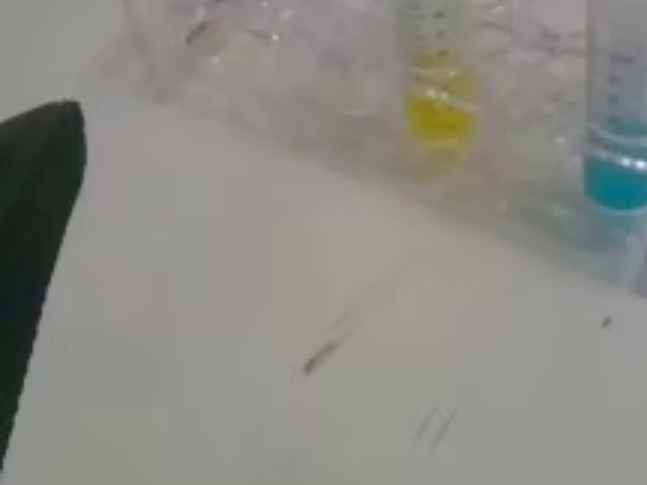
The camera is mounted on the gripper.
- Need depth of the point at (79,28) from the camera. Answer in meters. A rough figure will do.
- 0.48 meters
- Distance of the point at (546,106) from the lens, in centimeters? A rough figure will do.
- 39 centimeters
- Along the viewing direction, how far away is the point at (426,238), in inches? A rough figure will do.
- 15 inches
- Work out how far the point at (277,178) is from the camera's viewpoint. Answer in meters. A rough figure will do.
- 0.41 meters
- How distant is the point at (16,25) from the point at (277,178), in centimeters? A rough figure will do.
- 18 centimeters
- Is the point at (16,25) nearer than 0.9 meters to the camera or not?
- yes
